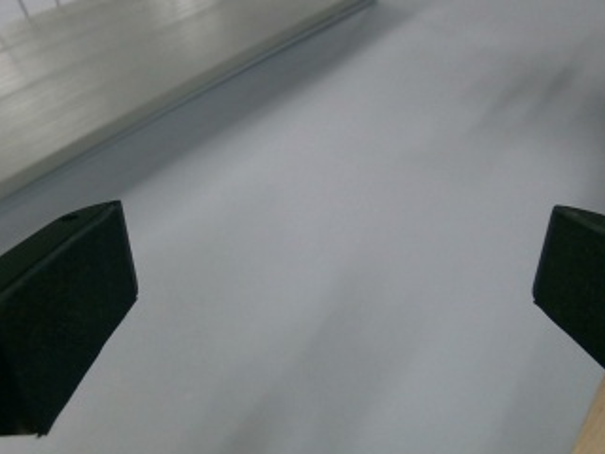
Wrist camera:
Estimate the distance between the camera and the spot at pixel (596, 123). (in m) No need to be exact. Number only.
0.27
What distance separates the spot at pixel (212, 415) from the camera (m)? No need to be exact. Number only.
0.16
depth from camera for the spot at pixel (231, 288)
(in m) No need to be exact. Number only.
0.19
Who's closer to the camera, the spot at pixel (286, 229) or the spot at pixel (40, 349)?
spot at pixel (40, 349)
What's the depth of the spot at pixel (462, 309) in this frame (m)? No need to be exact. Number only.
0.19
